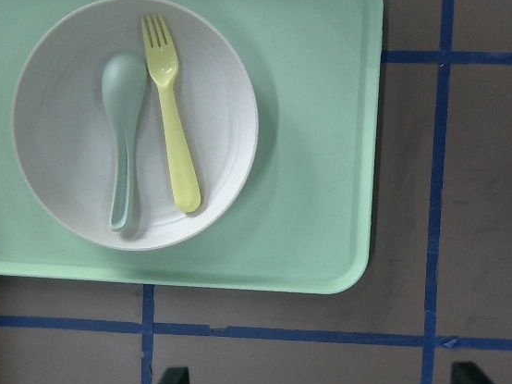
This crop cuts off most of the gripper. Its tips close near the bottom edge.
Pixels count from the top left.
To point straight at the fork seen at (161, 54), the robot's hand shifts in its camera picture up.
Aligning the fingers with the plate seen at (65, 148), as seen in the wrist camera, takes a vertical move of ten centimetres up.
Relative to the end effector, the plate seen at (65, 148) falls on the left.
The left/right gap between the gripper fingers and the fork seen at (161, 54) measures eleven centimetres to the left.
Looking down the gripper's axis, the fingertips are behind the plate seen at (65, 148) by twenty-one centimetres.
